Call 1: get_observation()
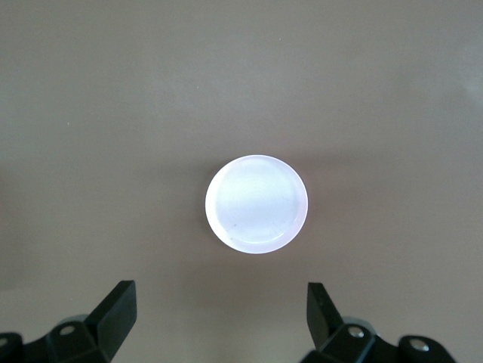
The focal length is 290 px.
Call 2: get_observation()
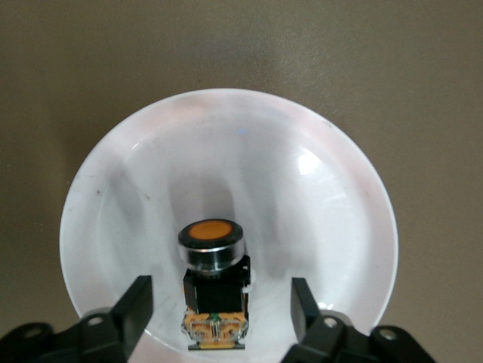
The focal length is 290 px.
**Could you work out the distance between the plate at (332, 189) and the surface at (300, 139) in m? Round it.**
0.03

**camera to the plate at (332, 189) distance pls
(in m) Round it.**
0.16

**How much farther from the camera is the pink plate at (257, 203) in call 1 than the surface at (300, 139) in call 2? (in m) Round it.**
0.39

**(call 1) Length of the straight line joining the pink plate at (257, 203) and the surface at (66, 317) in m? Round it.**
0.46

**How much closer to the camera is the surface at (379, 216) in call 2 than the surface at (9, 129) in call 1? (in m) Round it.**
0.36

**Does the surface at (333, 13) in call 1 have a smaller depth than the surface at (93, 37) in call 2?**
no

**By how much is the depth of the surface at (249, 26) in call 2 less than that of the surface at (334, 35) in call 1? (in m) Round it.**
0.33

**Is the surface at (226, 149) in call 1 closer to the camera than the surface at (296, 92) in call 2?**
no

